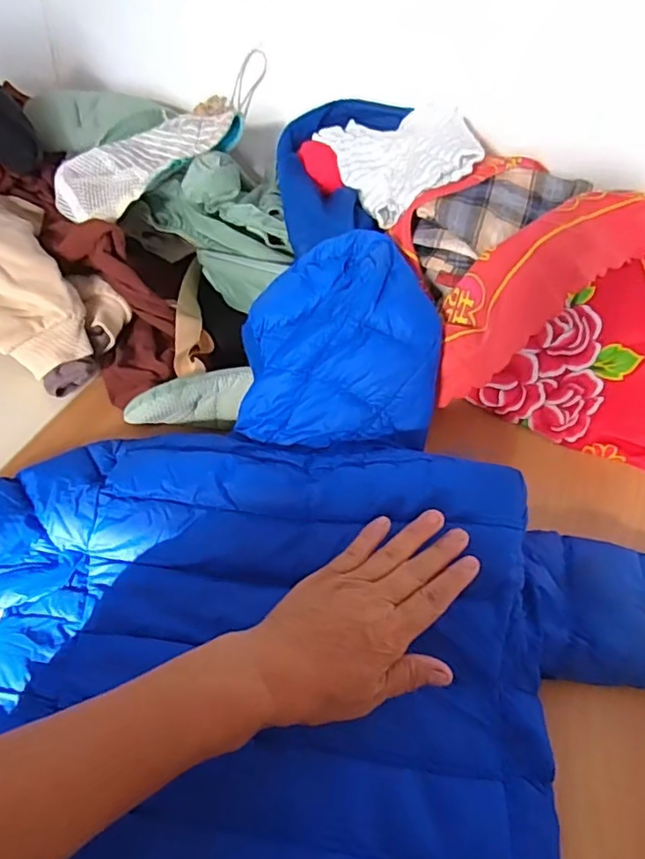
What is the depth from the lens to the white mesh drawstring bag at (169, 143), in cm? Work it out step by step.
Opposite edges: (55, 202), (264, 78)
Real size parallel to the image plane ≈ 24.8 cm
Size in pixels = √((264 - 55)² + (202 - 78)²) = 243 px
Focal length ≈ 590 px
Depth = focal length × real size / size in pixels = 590 × 24.8 / 243 = 60.2 cm
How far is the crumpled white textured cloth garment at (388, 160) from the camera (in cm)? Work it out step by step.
Opposite edges: (345, 186), (457, 109)
Real size parallel to the image plane ≈ 14.0 cm
Size in pixels = √((457 - 345)² + (186 - 109)²) = 136 px
Depth = focal length × real size / size in pixels = 590 × 14.0 / 136 = 60.7 cm
